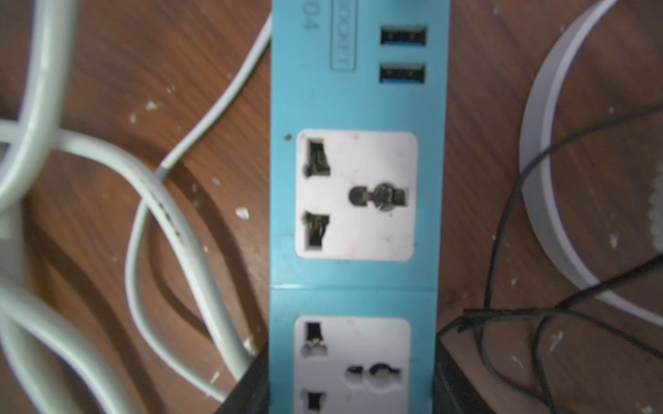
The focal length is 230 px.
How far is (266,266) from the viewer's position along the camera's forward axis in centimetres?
9.6

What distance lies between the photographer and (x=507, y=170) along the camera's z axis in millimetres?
99

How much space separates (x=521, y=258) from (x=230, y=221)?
125mm

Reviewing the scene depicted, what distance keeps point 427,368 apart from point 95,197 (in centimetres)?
13.3

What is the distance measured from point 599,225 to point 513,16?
9.1cm

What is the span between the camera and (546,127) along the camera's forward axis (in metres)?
0.088

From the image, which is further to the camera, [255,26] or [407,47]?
[255,26]

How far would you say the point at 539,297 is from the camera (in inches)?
4.02

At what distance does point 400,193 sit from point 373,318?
32 millimetres

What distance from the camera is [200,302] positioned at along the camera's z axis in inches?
3.11

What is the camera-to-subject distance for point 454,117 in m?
0.097

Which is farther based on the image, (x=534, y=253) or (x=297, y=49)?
(x=534, y=253)

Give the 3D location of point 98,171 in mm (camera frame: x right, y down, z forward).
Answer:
(-95, -13, 92)

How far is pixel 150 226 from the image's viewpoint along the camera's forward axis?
95 millimetres

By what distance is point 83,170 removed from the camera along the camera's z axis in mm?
92

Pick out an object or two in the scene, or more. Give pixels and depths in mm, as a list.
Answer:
- strip (358,107): 61 mm

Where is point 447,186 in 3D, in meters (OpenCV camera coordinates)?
(0.047, -0.009, 0.098)
